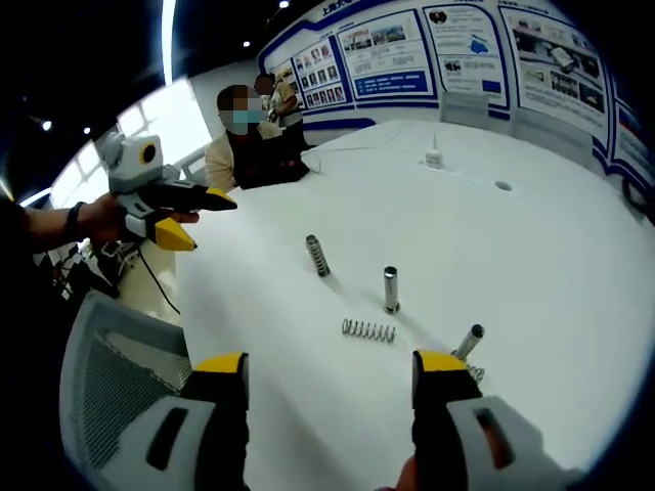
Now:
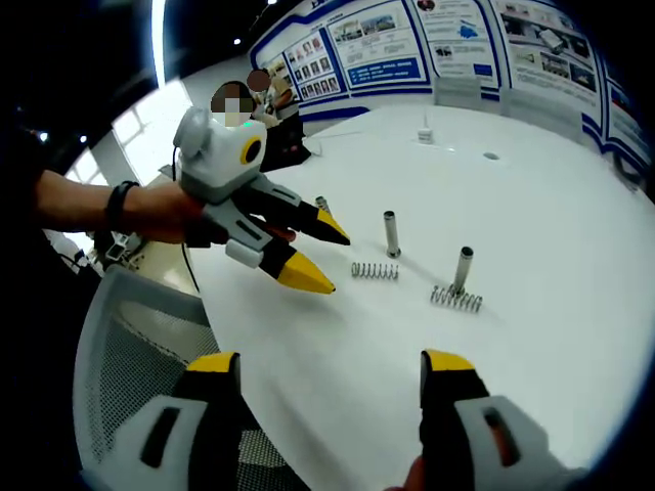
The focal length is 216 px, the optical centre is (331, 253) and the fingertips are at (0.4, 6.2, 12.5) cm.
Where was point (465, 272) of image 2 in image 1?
[470, 349]
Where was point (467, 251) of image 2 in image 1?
[477, 331]
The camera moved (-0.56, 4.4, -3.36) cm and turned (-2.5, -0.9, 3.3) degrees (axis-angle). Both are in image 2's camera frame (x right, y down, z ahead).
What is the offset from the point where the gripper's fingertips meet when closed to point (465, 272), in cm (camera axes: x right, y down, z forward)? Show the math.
In image 1: (470, 349)
Lens distortion: too large to triangulate
Depth: about 16.0 cm
Right of the camera: about 11.6 cm
Down from the camera: about 1.7 cm
Offset = (right, down, depth) - fingertips = (11.6, 1.7, 16.0) - (0.4, 6.2, 12.5) = (11.2, -4.5, 3.5) cm
Between the fingers? no
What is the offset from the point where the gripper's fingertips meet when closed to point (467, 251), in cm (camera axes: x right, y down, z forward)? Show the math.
In image 1: (477, 331)
Lens distortion: too large to triangulate
Depth: about 14.9 cm
Right of the camera: about 10.9 cm
Down from the camera: about -0.2 cm
Offset = (right, down, depth) - fingertips = (10.9, -0.2, 14.9) - (0.4, 6.2, 12.5) = (10.5, -6.4, 2.4) cm
Between the fingers? no
